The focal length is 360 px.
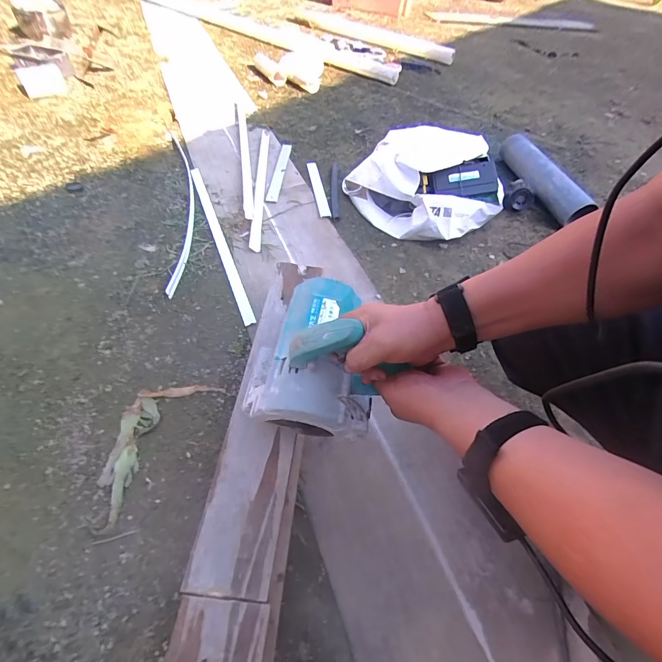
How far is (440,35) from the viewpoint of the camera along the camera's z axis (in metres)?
2.024

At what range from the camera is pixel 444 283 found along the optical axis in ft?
2.725

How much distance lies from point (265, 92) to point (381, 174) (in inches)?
32.18

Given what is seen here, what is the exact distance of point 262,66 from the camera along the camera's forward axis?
1.595 m

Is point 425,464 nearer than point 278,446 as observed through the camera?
No

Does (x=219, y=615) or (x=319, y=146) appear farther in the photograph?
(x=319, y=146)

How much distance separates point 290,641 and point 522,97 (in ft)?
6.270

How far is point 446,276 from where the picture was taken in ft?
2.765

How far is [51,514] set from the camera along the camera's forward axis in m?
0.484

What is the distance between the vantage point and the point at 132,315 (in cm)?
70.4

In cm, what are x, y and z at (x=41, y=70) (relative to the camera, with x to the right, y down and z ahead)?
(-103.4, -93.3, 128.1)

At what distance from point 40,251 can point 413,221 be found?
85.5 centimetres

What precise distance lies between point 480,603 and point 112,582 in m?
0.462

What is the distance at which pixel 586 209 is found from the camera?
915 millimetres

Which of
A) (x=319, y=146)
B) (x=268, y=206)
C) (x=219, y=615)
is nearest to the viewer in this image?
(x=219, y=615)

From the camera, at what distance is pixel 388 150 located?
36.31 inches

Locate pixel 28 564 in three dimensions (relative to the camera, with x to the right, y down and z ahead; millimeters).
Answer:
(-379, 292, 449)

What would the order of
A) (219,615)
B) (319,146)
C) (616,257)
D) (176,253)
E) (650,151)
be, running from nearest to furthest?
(650,151)
(616,257)
(219,615)
(176,253)
(319,146)

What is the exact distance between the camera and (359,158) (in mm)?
1176

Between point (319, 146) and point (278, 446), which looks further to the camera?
point (319, 146)

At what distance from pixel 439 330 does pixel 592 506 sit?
0.593 feet

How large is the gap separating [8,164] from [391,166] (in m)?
1.057

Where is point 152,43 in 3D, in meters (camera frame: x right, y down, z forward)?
(-0.916, -1.481, 1.844)
